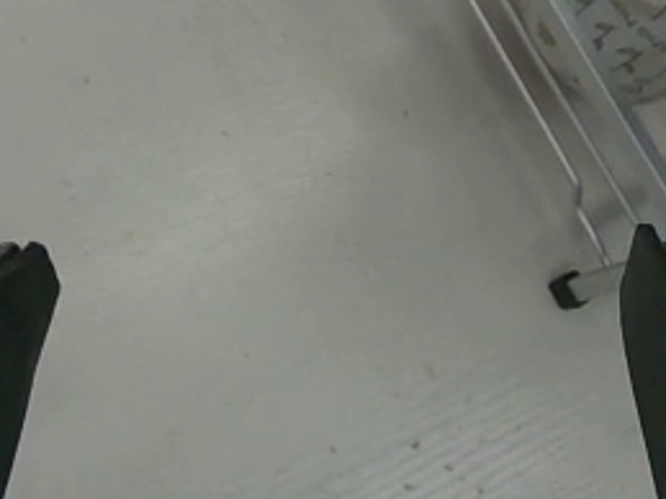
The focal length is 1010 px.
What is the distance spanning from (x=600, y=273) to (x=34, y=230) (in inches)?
8.81

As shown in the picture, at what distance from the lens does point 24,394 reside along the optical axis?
0.145m

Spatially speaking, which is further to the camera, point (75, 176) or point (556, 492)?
point (556, 492)

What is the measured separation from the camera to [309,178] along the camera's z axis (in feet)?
1.329

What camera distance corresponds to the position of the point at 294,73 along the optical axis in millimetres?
411

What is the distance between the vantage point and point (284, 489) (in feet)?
1.253

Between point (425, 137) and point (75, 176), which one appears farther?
point (425, 137)

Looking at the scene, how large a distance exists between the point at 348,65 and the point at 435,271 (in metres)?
0.093

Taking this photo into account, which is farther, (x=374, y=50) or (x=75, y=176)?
(x=374, y=50)

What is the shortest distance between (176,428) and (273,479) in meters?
0.041

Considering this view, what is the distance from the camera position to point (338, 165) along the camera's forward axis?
0.409m

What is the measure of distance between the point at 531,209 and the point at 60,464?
21.3 centimetres

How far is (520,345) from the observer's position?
41.8cm

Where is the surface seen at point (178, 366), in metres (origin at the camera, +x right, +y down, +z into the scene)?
(-0.056, 0.042, 0.379)

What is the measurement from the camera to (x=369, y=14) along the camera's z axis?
0.424m

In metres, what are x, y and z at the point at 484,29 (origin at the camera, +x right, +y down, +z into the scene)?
(0.068, -0.098, 0.439)

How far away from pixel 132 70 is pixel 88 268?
0.079 meters

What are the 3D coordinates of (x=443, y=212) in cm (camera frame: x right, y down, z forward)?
(4.6, -1.6, 41.9)

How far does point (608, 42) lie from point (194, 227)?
0.170 metres

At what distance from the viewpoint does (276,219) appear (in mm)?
398

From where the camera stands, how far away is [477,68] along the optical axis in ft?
1.426
